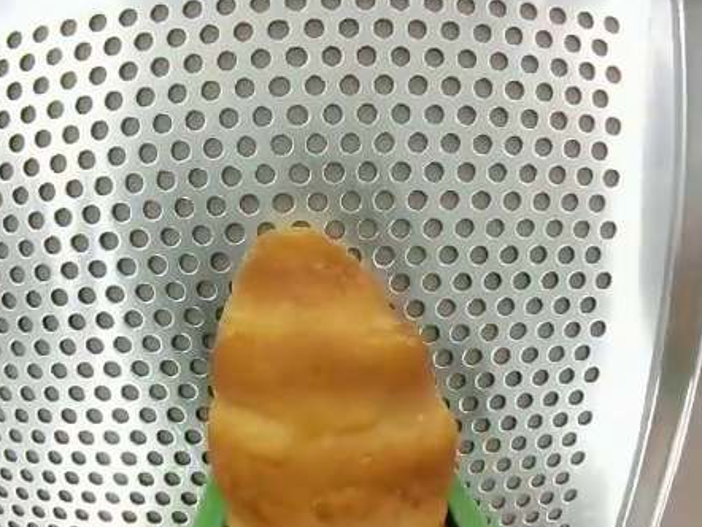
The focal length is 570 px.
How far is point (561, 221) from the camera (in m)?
0.139
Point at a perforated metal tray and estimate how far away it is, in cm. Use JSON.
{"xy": [67, 132], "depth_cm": 12.8}
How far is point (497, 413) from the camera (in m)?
0.156
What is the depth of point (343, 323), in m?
0.105
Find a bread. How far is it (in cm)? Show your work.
Position in the image: (331, 429)
Opposite edges: (211, 456), (451, 474)
Size in the image = sqrt((451 - 211)**2 + (474 - 456)**2) = 241 px
Real size ~ 4.8 cm
Depth = focal length * real size / size in the image = 570 * 4.8 / 241 = 11.4 cm
